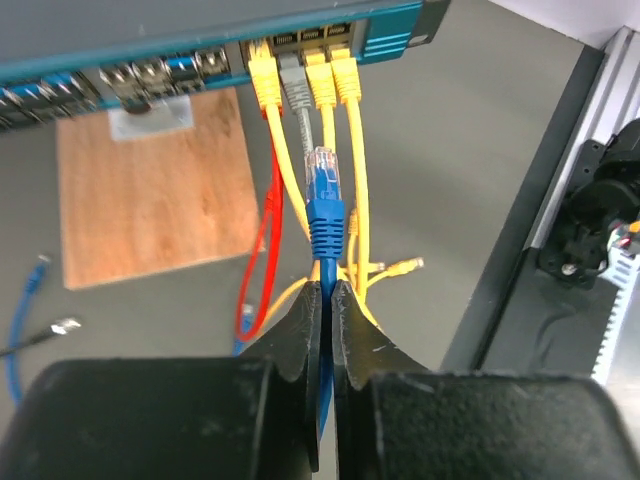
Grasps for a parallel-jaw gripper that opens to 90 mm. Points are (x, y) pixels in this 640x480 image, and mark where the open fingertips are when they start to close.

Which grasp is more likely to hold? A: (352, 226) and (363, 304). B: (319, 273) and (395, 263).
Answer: B

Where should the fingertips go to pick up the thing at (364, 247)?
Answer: [[332, 283], [382, 249]]

